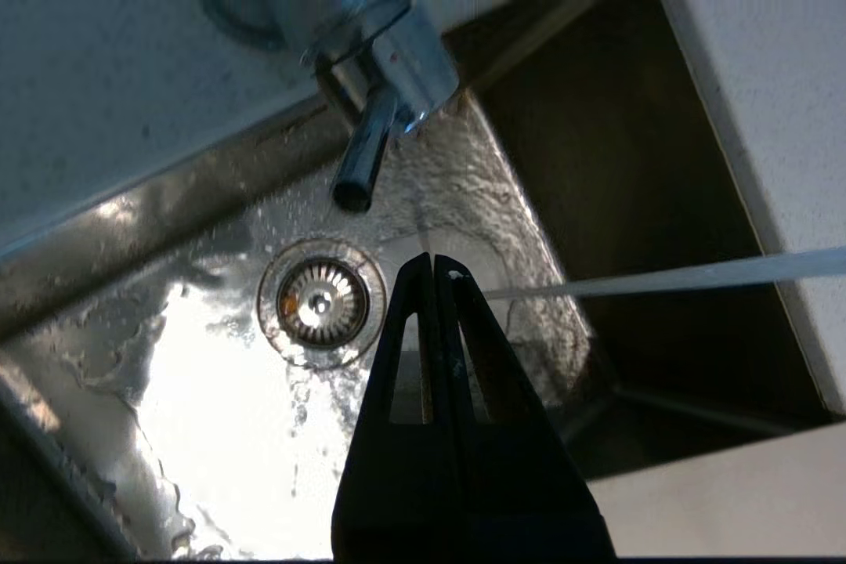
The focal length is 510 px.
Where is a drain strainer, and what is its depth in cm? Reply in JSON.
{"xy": [319, 287], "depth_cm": 45.6}
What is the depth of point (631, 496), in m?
0.297
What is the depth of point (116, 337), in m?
0.392
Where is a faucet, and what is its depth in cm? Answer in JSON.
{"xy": [369, 45], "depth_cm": 16.1}
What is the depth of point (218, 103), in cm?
21.6
